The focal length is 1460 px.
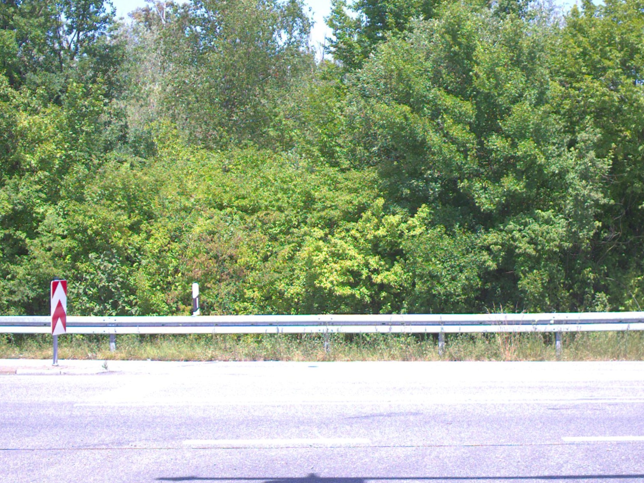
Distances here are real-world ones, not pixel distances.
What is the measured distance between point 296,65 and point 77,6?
7.59 meters

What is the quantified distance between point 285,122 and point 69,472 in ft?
91.6

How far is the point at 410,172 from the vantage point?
27802mm

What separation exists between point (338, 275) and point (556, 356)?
472 cm

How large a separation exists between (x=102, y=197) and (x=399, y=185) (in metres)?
6.30

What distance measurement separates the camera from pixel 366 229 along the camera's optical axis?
1083 inches

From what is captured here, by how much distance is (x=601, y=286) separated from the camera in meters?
28.3

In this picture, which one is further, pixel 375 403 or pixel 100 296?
pixel 100 296

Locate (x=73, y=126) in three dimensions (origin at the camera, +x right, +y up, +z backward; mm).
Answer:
(-5104, 2347, -30141)

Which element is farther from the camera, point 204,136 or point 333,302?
point 204,136

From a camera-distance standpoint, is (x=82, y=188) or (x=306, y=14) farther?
(x=306, y=14)

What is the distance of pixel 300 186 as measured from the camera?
30.5m

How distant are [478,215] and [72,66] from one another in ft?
40.2

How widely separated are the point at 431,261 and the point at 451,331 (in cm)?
179

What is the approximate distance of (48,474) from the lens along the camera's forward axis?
381 inches

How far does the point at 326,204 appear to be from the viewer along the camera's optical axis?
2933 cm

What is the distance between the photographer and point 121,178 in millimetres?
30084

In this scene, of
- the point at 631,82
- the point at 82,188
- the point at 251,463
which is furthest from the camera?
the point at 82,188

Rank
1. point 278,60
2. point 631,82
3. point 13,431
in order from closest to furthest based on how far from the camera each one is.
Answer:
1. point 13,431
2. point 631,82
3. point 278,60

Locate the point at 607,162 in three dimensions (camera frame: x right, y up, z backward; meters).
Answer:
(4.97, 1.37, -25.49)

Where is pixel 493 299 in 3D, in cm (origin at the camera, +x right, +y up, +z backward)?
(335, -112, -2848)

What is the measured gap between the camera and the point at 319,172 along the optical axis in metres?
30.9

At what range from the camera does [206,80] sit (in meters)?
39.6
